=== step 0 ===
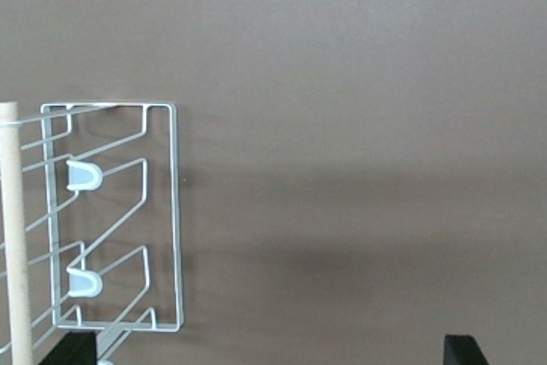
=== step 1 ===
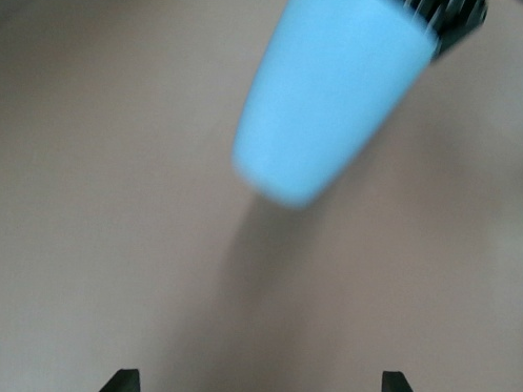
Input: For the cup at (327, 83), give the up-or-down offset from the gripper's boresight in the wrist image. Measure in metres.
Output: Go 0.133 m up.
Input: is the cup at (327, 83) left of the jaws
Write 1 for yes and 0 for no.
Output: 0
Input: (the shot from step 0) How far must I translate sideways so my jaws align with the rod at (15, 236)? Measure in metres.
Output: Should be 0.191 m to the left.
